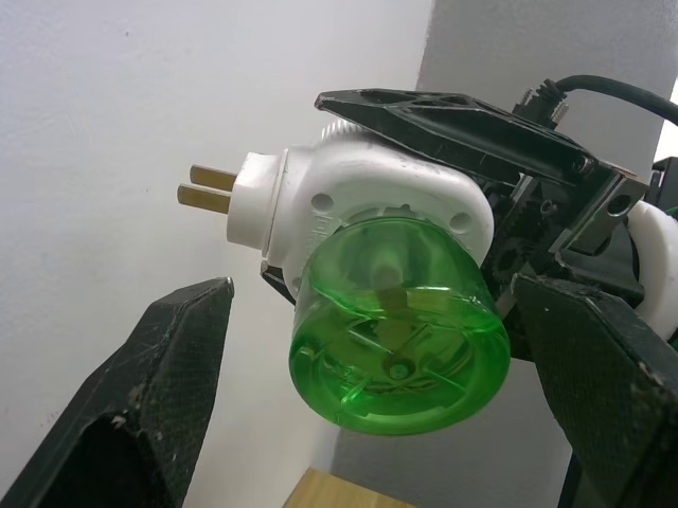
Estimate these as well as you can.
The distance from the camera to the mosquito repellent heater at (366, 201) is 98 mm.
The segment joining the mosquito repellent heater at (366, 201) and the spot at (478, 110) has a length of 34 mm.
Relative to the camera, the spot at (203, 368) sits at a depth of 81 mm.
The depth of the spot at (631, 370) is 63 mm.
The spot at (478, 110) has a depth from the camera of 97 mm.
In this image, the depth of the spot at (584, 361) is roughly 74 mm.
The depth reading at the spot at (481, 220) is 101 mm.
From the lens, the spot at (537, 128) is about 101 mm away.
